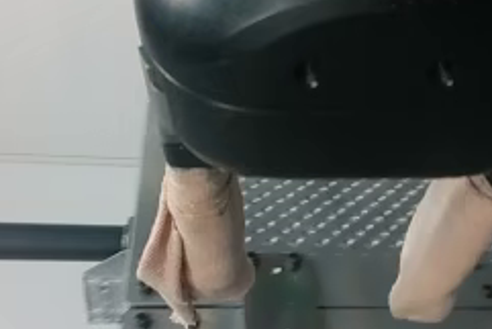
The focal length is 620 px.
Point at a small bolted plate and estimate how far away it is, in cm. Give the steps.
Position in the image: (284, 321)
Endpoints: (246, 309), (319, 309)
Apparent span = 319 - 246 = 73 px
True span ≈ 4.9 cm
Depth = focal length * true span / apparent span = 620 * 4.9 / 73 = 41.6 cm
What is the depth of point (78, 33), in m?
1.449
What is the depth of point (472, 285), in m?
0.456
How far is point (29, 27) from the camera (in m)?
1.422
